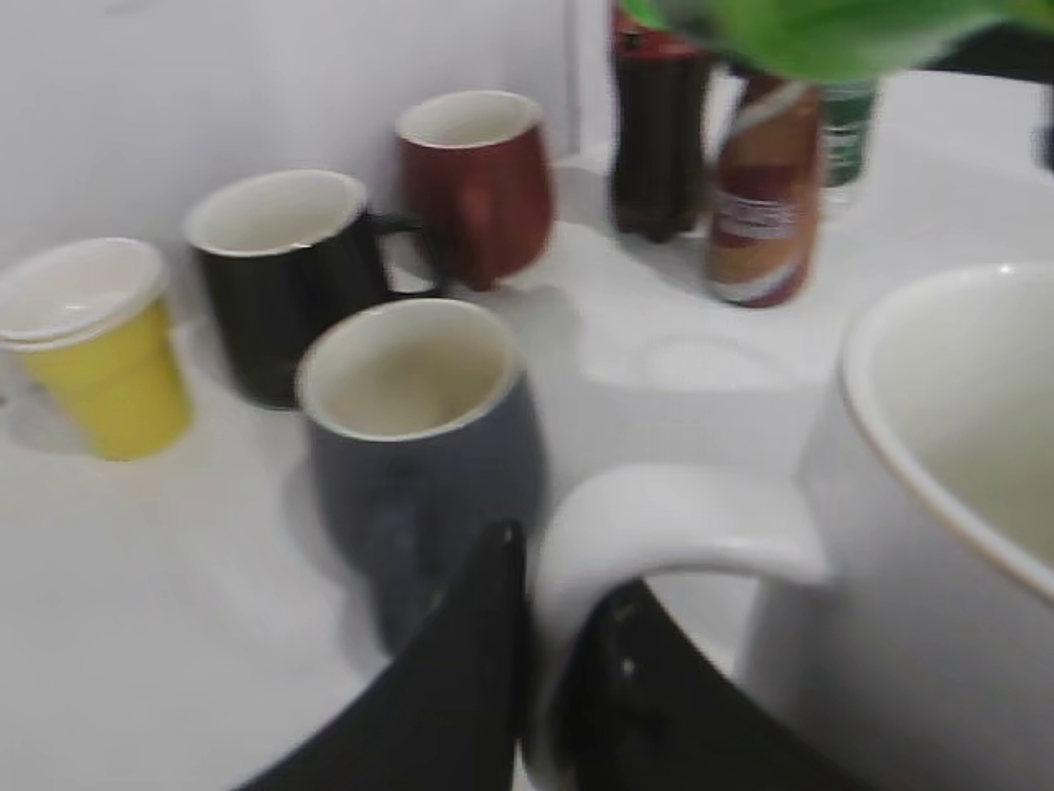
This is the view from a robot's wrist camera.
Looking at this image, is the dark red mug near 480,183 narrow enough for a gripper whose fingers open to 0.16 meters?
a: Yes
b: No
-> a
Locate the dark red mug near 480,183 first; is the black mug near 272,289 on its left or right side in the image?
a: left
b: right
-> a
